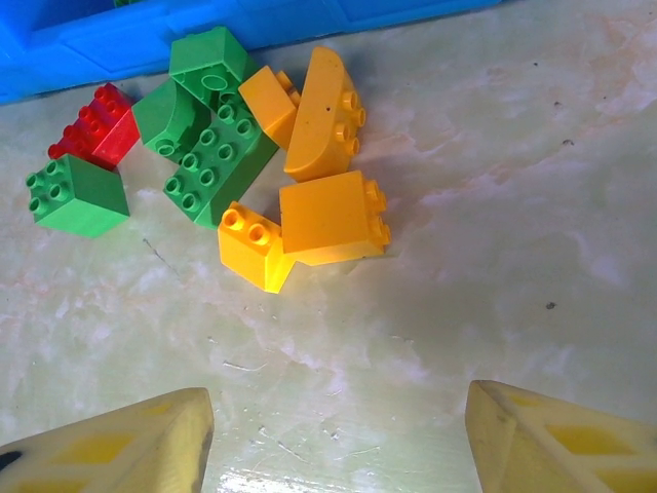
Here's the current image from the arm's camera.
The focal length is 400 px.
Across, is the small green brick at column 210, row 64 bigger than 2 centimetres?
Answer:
yes
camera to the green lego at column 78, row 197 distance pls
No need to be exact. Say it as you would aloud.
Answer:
twenty-two centimetres
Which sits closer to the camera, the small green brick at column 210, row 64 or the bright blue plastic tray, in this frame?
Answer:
the small green brick
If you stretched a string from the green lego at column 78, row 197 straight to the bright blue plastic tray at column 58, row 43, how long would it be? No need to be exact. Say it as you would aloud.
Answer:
nine centimetres
